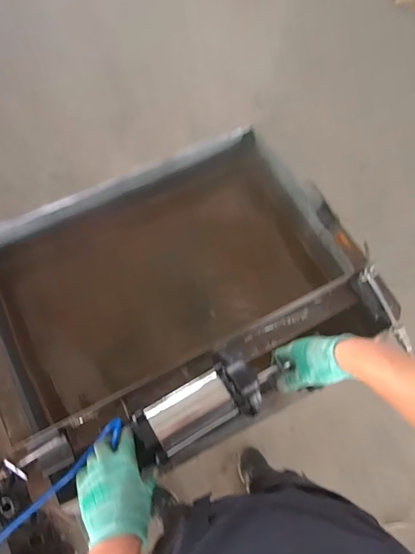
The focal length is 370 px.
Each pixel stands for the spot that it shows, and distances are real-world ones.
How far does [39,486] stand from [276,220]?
80.1 centimetres

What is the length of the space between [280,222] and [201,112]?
1.156 m

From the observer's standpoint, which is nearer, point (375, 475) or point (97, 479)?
point (97, 479)

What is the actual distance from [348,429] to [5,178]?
1.762 metres

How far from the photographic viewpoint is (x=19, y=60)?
2262 mm

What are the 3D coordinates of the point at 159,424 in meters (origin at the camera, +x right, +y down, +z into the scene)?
(-0.075, 0.230, 0.540)

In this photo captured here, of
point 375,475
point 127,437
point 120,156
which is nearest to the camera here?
point 127,437

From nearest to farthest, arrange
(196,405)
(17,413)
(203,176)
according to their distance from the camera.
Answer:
(196,405), (17,413), (203,176)

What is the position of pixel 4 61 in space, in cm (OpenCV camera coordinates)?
(-112.6, -114.7, 222.9)

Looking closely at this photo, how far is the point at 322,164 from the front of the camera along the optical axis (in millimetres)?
2054

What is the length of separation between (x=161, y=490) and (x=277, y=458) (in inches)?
18.24

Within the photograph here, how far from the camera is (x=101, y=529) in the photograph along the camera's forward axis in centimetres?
40.8

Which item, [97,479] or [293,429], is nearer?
[97,479]

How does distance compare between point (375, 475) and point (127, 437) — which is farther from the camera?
point (375, 475)

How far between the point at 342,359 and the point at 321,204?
1.340ft

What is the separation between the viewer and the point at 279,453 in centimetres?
135.6

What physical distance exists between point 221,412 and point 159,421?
0.099 metres

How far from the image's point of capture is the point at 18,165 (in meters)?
1.734

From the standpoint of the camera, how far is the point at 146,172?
0.871 meters

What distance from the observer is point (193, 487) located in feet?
4.219

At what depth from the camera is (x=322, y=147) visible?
79.73 inches

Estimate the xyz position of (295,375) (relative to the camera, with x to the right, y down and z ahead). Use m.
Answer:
(0.137, 0.160, 0.575)

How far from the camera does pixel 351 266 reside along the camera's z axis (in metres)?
0.788
